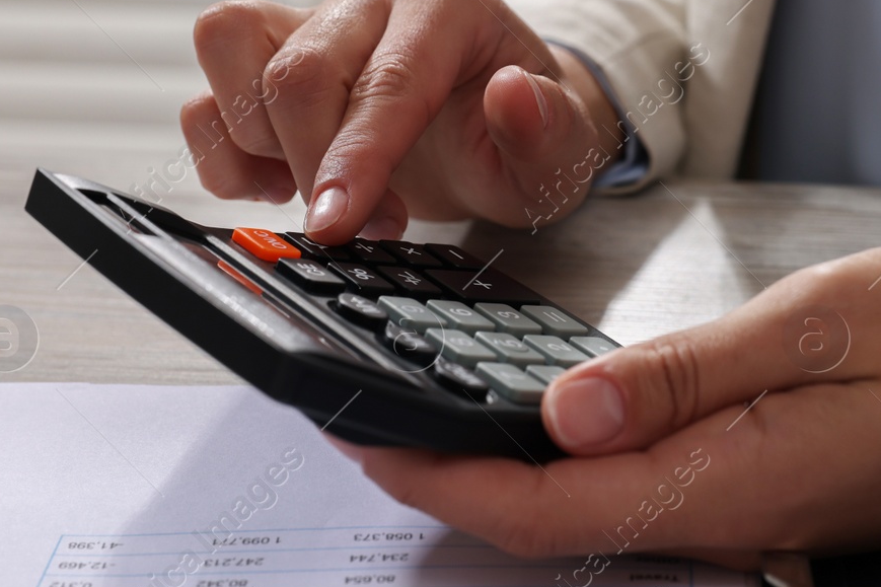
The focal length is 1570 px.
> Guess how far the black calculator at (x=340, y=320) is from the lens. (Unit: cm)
33.7 cm
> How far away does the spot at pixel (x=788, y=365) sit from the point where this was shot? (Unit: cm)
32.7 cm
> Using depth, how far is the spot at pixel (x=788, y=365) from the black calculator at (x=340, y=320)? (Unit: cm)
9.6 cm
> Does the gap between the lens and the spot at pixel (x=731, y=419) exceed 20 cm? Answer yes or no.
Yes
